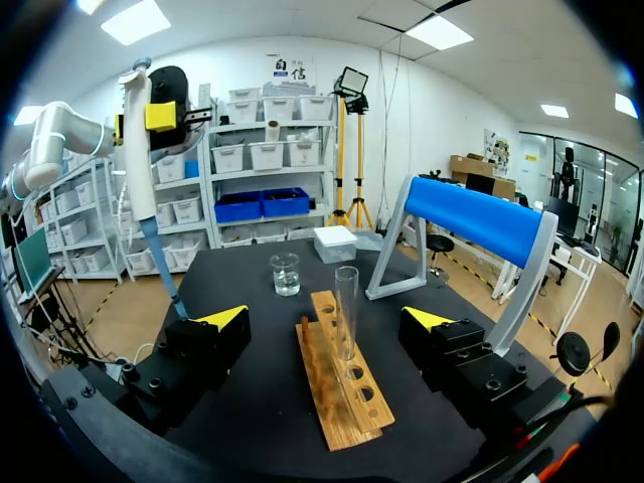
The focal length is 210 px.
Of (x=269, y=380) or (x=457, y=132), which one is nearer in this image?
(x=269, y=380)

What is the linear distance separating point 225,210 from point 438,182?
1729 mm

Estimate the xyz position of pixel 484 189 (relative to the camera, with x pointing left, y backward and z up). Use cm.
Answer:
(-154.0, -161.8, 44.8)

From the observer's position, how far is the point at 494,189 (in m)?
2.263

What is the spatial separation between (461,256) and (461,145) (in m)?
1.985

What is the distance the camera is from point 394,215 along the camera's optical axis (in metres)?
0.407

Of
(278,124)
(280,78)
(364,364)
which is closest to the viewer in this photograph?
(364,364)

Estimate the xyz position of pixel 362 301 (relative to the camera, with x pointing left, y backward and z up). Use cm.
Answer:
(-8.0, -45.1, -14.6)

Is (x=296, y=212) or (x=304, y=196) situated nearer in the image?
(x=296, y=212)

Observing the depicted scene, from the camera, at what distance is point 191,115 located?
18.1 cm

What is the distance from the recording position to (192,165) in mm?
1534

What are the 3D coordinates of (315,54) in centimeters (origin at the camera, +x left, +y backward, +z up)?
(13.1, -182.6, 212.7)

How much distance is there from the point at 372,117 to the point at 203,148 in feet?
6.384

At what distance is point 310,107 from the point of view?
1616mm

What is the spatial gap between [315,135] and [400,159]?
1.510 meters

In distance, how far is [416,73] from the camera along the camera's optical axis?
2.210 meters

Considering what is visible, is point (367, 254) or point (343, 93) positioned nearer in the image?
point (367, 254)

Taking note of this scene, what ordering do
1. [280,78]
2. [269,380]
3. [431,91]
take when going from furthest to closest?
[431,91]
[280,78]
[269,380]

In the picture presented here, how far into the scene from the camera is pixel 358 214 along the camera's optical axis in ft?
7.127

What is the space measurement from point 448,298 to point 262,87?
8.092ft

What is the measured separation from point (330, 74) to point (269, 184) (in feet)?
4.961

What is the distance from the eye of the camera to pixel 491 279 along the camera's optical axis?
5.548 feet

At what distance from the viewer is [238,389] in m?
0.238
